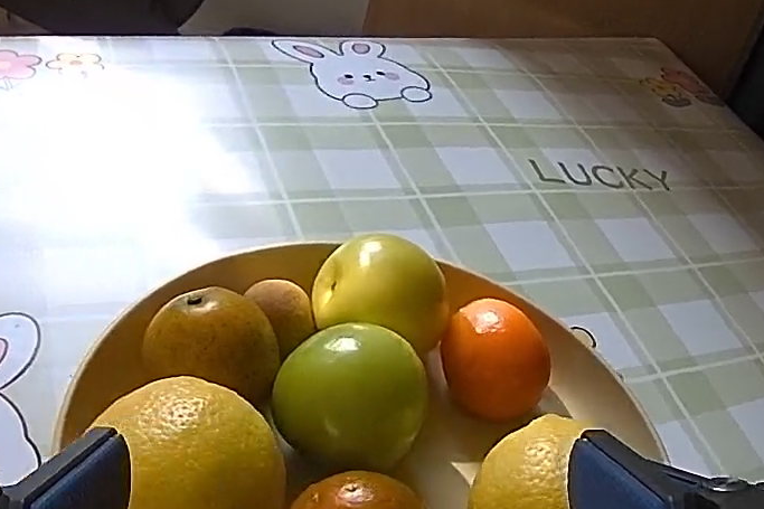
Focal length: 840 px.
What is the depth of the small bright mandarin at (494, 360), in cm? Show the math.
True size ≈ 3.5 cm
Opposite edges: (444, 373), (547, 348)
Apparent size = sqrt((547 - 444)^2 + (373 - 348)^2) = 106 px
Depth = focal length * true size / apparent size = 840 * 3.5 / 106 = 27.7 cm
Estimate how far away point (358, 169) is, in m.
0.386
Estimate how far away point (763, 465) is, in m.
0.292
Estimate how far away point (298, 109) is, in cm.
41.5
